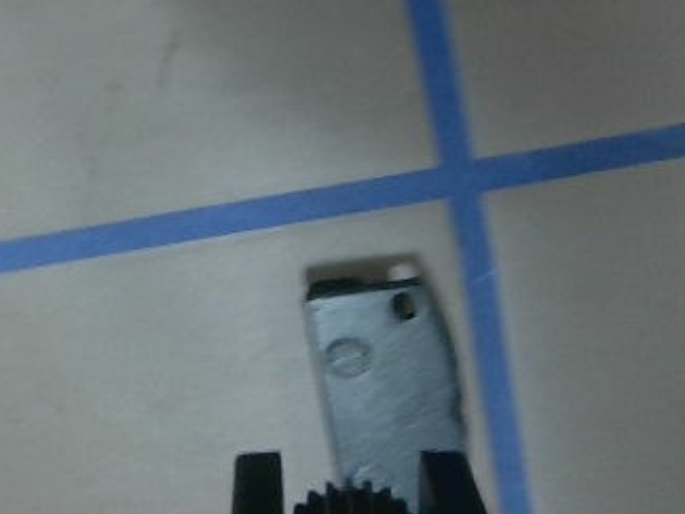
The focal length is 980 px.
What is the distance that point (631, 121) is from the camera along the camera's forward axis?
253 mm

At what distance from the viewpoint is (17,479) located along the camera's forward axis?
29.0 centimetres

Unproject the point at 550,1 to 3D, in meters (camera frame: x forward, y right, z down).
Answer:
(0.237, 0.051, -0.062)

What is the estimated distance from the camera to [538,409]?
290mm

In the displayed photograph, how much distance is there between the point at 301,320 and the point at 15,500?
104 mm

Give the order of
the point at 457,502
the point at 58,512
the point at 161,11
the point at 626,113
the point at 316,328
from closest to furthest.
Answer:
1. the point at 457,502
2. the point at 161,11
3. the point at 626,113
4. the point at 316,328
5. the point at 58,512

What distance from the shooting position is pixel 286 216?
258 millimetres

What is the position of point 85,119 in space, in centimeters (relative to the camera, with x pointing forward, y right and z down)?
(24.1, -6.5, -3.4)

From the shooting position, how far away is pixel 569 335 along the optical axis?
11.01 inches

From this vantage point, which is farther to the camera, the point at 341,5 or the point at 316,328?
the point at 316,328

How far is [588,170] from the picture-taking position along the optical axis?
0.258 m

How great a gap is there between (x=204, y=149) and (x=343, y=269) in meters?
0.051

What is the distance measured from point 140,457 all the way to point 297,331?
0.062 m

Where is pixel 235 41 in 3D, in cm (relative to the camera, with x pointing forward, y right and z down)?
(23.5, -2.6, -5.3)

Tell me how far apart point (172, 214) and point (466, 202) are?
0.077m

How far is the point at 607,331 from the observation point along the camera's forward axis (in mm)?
280

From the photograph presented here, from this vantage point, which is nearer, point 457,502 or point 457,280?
point 457,502

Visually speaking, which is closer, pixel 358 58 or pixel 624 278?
pixel 358 58

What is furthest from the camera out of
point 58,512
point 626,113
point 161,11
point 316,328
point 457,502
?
point 58,512

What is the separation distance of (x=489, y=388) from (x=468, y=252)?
44mm

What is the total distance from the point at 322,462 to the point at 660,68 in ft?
0.475

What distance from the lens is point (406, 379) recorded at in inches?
11.12

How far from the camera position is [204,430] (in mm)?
287
